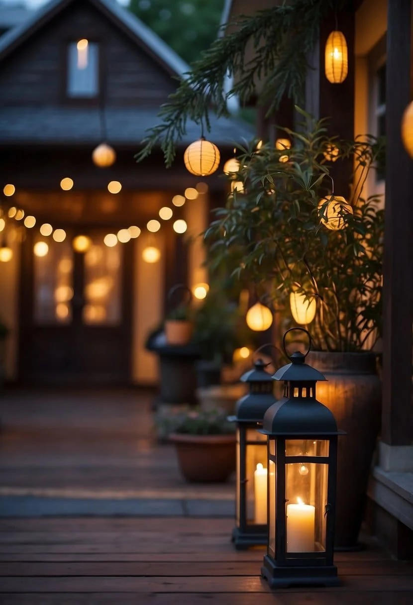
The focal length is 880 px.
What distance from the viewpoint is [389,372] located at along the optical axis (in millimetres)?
4137

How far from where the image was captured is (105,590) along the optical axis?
137 inches

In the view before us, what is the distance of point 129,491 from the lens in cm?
600

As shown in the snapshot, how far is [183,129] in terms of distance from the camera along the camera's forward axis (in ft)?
16.2

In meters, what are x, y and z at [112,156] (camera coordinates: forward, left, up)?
(8.44, 0.90, 1.40)

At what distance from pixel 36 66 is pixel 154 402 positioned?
15.3 feet

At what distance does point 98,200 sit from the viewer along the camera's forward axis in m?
13.0

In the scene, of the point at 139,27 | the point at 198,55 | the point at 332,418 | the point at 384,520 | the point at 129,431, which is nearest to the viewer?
the point at 332,418

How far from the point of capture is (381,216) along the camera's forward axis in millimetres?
4582

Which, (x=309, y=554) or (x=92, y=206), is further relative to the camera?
(x=92, y=206)

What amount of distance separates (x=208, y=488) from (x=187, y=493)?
23 cm

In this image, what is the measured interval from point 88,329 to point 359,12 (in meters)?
8.65

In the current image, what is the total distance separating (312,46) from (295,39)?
207 millimetres

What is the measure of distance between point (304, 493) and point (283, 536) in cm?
20

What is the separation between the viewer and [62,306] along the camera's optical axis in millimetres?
13297

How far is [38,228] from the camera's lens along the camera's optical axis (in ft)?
41.2

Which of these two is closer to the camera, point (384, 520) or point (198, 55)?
point (384, 520)

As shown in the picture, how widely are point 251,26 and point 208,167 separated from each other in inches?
31.0

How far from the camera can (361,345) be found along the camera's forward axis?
454cm

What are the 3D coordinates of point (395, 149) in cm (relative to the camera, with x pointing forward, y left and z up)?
(415, -89, 72)

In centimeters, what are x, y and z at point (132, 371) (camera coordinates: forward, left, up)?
(1317, 110, -104)

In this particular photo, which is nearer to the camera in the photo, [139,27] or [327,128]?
[327,128]

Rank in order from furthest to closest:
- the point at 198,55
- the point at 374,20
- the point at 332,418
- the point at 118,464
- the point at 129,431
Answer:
the point at 198,55, the point at 129,431, the point at 118,464, the point at 374,20, the point at 332,418
